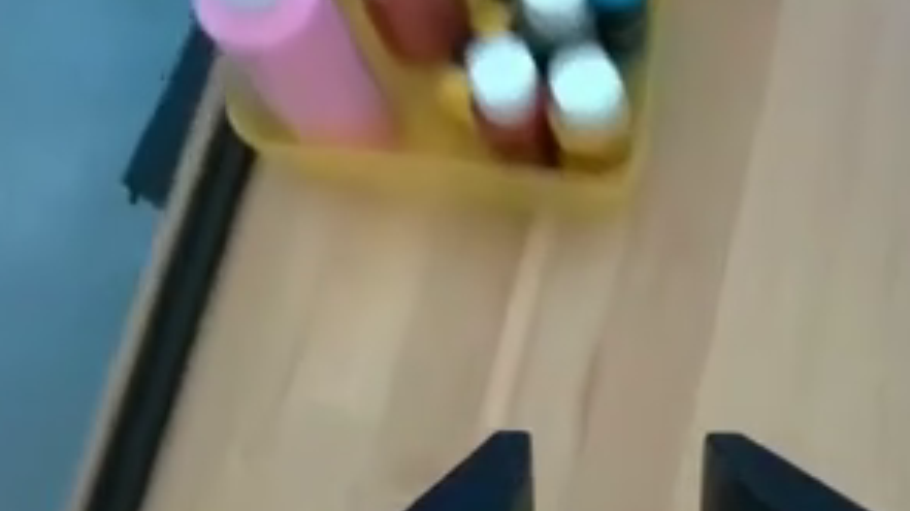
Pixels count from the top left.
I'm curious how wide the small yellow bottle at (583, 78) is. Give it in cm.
approximately 3.1 centimetres
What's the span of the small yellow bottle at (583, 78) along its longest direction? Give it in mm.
approximately 53 millimetres
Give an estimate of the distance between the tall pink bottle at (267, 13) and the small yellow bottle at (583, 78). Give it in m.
approximately 0.122 metres
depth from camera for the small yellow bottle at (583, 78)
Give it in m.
approximately 0.393 metres
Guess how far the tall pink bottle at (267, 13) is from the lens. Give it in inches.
approximately 14.5 inches
